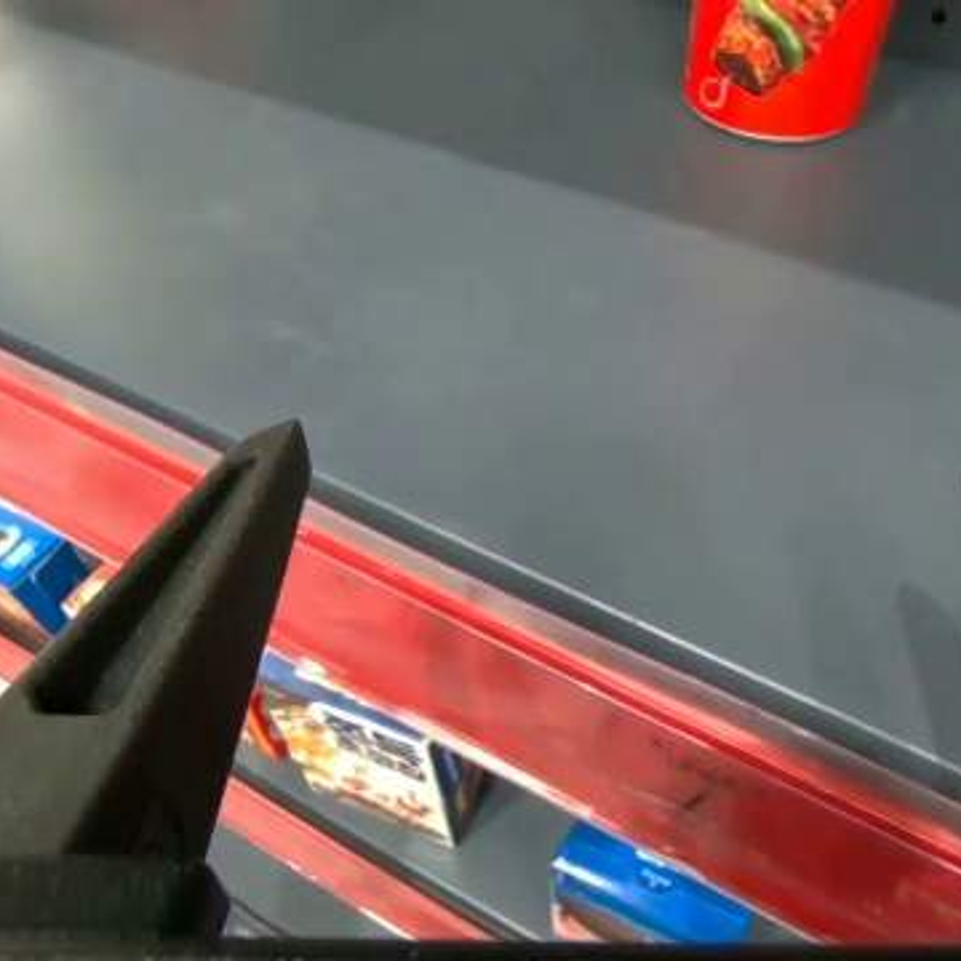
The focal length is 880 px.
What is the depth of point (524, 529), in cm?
17.6
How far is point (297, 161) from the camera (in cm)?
25.0
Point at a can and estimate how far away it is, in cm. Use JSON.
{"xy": [783, 54], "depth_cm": 23.8}
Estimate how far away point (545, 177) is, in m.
0.243
